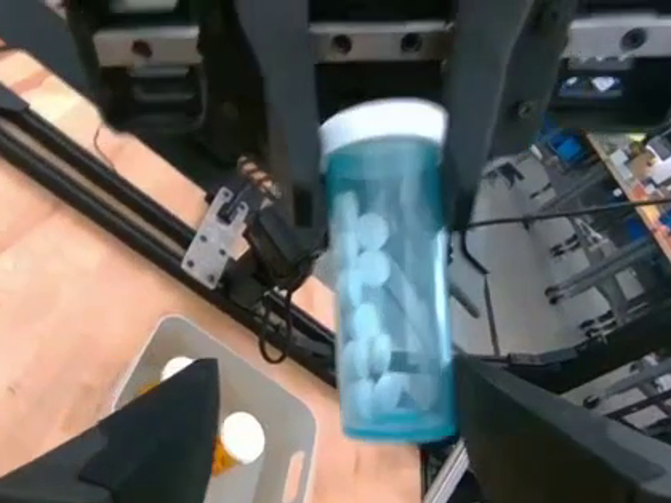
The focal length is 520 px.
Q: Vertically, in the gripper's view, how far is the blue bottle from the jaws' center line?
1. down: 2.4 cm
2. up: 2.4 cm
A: 2
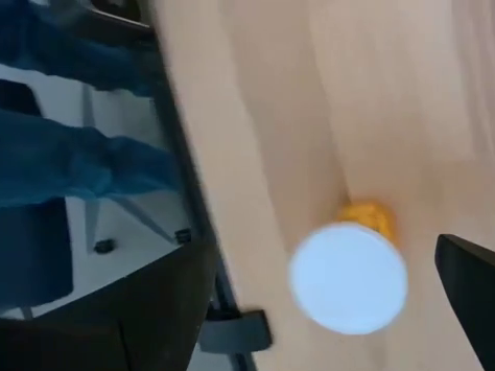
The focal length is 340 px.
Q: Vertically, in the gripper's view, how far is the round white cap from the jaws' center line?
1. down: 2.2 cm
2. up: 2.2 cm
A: 1
